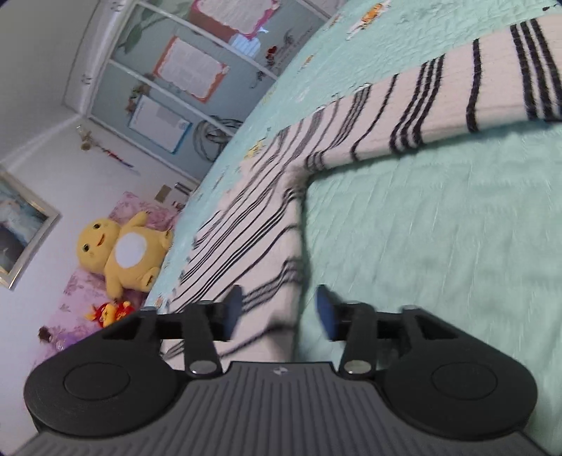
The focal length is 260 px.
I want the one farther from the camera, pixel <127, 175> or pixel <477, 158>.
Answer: It would be pixel <127, 175>.
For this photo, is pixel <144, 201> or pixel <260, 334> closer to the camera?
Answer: Pixel <260, 334> is the nearer one.
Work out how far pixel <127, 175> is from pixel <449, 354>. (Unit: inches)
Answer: About 101.9 inches, straight-line.
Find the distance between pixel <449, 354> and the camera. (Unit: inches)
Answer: I'd say 2.0 inches.
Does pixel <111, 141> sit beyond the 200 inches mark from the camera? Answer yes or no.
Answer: No
